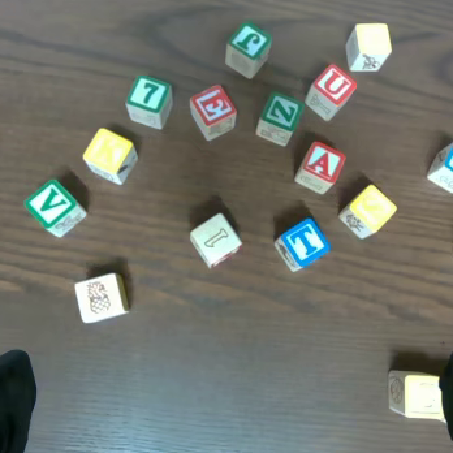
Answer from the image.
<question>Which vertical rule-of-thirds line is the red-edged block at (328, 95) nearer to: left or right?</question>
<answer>right</answer>
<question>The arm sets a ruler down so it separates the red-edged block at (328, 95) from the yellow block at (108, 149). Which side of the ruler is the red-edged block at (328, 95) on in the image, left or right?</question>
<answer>right</answer>
